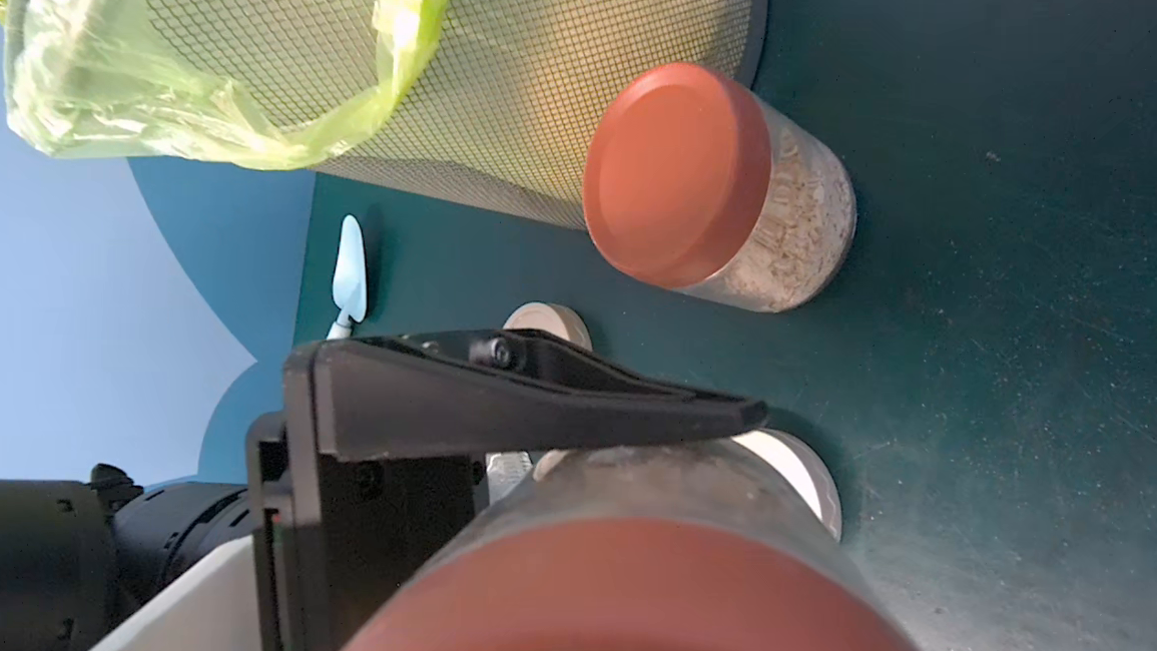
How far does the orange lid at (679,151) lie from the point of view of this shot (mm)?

~261 mm

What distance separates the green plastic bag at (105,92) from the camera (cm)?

~20.0 cm

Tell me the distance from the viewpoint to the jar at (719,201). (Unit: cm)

~24.7 cm

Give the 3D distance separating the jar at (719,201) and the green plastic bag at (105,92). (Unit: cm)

~19.6 cm

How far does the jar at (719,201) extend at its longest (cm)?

~12.3 cm

